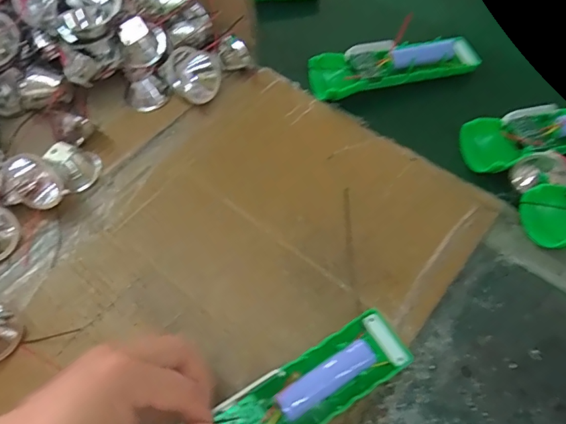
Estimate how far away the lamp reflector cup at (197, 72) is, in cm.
42.7
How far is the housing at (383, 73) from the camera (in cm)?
44.6
